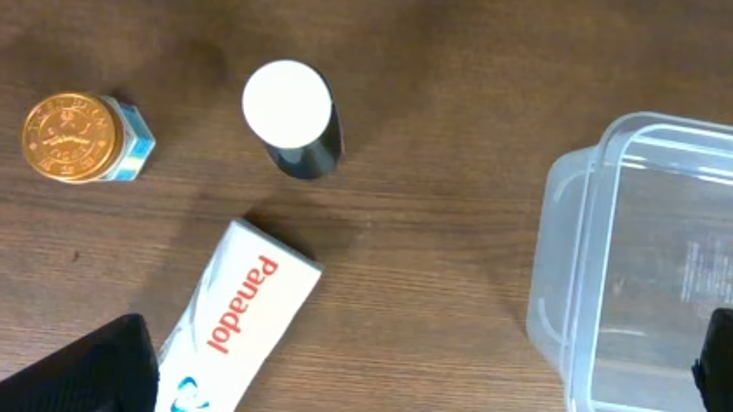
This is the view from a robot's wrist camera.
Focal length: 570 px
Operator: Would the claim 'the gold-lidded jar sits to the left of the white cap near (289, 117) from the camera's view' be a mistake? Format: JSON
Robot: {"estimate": "no"}
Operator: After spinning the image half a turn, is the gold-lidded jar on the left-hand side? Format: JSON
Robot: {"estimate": "no"}
